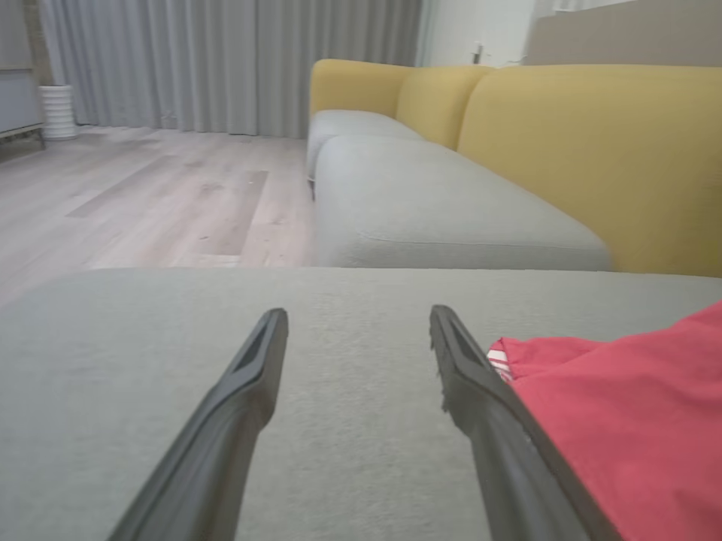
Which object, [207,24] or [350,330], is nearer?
[350,330]

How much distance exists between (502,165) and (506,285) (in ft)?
3.146

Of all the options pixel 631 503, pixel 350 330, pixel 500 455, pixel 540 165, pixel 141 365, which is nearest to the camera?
pixel 500 455

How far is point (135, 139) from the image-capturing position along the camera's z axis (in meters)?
2.898

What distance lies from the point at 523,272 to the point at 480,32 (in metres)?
2.201

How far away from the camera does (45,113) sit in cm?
234.9

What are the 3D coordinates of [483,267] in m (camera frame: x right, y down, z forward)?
(0.222, -0.006, 0.672)

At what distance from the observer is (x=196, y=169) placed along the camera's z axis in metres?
2.216

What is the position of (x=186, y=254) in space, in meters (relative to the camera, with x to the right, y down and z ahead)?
(-0.586, -0.054, 1.227)

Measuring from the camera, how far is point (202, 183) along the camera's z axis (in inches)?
77.68

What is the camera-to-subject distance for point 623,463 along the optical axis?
0.644 feet

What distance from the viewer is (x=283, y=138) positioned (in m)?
3.515

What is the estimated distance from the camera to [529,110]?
1.128 m

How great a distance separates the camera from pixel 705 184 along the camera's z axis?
621 mm

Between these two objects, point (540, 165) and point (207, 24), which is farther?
point (207, 24)

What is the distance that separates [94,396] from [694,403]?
38.8 cm

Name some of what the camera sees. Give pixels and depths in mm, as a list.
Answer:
- garment [665,420]: 215 mm

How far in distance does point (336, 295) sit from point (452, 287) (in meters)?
0.133
